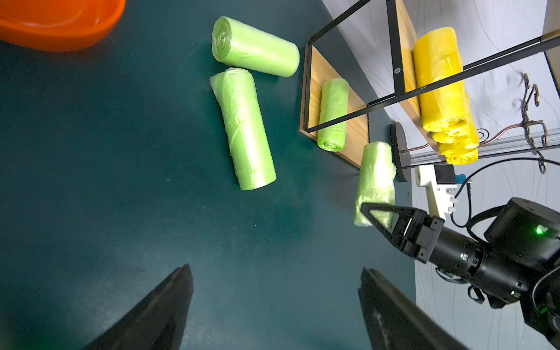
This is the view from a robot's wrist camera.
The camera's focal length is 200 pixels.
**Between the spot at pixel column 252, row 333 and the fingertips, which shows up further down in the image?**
The spot at pixel column 252, row 333

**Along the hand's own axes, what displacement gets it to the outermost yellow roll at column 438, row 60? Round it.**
Right 22 cm; up 9 cm; forward 24 cm

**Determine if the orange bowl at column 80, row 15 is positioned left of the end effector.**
Yep

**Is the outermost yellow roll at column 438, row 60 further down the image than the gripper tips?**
Nope

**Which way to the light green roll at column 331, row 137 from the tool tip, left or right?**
Right

